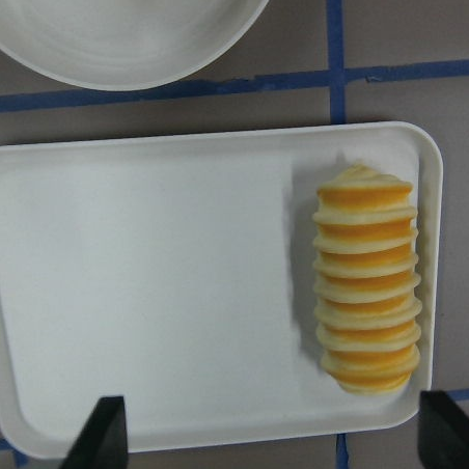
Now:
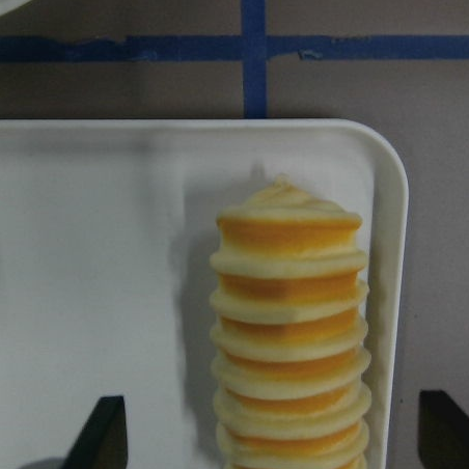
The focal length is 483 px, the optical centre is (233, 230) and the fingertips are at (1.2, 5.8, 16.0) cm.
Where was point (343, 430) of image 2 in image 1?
[404, 323]
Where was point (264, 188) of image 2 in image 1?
[347, 168]
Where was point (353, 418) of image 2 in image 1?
[410, 316]
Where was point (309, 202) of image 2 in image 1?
[377, 176]
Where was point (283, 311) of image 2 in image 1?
[364, 245]
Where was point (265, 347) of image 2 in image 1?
[352, 269]
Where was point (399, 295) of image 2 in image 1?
[439, 238]
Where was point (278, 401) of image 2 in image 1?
[362, 304]
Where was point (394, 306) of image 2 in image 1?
[435, 246]
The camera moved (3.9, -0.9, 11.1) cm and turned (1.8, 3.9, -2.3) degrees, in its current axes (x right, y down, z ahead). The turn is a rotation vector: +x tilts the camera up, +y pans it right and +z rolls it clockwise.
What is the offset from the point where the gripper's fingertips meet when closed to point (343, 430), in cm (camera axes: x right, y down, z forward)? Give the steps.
Match in image 1: (404, 323)
Lens distortion: small
Without the rotation = (404, 323) rotated by (-1.8, -3.9, 2.3) degrees = (365, 343)
Parallax in y = 343 − 430 = -87 px
Pixels from centre = 343 − 230 = 113 px
Depth = (focal length × move down − pixels from centre × move ahead) ÷ parallax = (483 × (-0.9) − 113 × 11.1) ÷ (-87) = (-434.7 − 1254.3) ÷ (-87) = -1689 ÷ (-87) = 19.4 cm
Right of the camera = (x − centre x) × depth ÷ focal length = (343 − 233) × 19.4 ÷ 483 = 4.4 cm
Down from the camera = (y − centre y) × depth ÷ focal length = (430 − 230) × 19.4 ÷ 483 = 8.0 cm
Offset = (right, down, depth) − fingertips = (4.4, 8.0, 19.4) − (1.2, 5.8, 16.0) = (3.2, 2.2, 3.4) cm
Between the fingers? no
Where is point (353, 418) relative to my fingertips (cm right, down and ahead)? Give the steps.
Match in image 1: (410, 316)
Lens distortion: small
Without the rotation = (410, 316) rotated by (-1.8, -3.9, 2.3) degrees = (371, 336)
Parallax in y = 336 − 418 = -82 px
Pixels from centre = 336 − 230 = 106 px
Depth = (focal length × move down − pixels from centre × move ahead) ÷ parallax = (483 × (-0.9) − 106 × 11.1) ÷ (-82) = (-434.7 − 1176.6) ÷ (-82) = -1611.3 ÷ (-82) = 19.6 cm
Right of the camera = (x − centre x) × depth ÷ focal length = (353 − 233) × 19.6 ÷ 483 = 4.9 cm
Down from the camera = (y − centre y) × depth ÷ focal length = (418 − 230) × 19.6 ÷ 483 = 7.6 cm
Offset = (right, down, depth) − fingertips = (4.9, 7.6, 19.6) − (1.2, 5.8, 16.0) = (3.7, 1.8, 3.6) cm
Between the fingers? no
